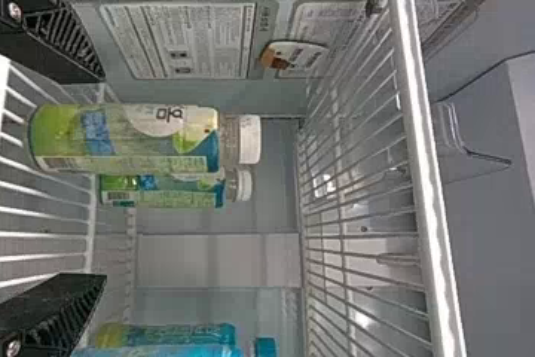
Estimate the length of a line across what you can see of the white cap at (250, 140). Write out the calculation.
Actual size ~ 3.9 cm
Edge pixels: (249, 115), (251, 164)
Size in pixels = sqrt((251 - 249)**2 + (164 - 115)**2) = 49 px
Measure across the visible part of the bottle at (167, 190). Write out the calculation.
Actual size ~ 17.4 cm
Edge pixels: (100, 195), (251, 186)
Size in pixels = sqrt((251 - 100)**2 + (195 - 186)**2) = 151 px
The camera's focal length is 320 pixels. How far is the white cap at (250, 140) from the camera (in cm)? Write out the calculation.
Distance from the camera = focal length * actual size / size in pixels = 320 * 3.9 / 49 = 25.5 cm
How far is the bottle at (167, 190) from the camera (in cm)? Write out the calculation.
Distance from the camera = focal length * actual size / size in pixels = 320 * 17.4 / 151 = 36.9 cm
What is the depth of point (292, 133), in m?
0.560
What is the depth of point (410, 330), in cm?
49.5
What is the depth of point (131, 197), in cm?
36.9
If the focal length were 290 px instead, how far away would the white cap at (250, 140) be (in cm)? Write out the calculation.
Distance from the camera = focal length * actual size / size in pixels = 290 * 3.9 / 49 = 23.1 cm
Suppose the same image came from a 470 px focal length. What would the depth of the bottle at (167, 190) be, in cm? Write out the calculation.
Distance from the camera = focal length * actual size / size in pixels = 470 * 17.4 / 151 = 54.2 cm
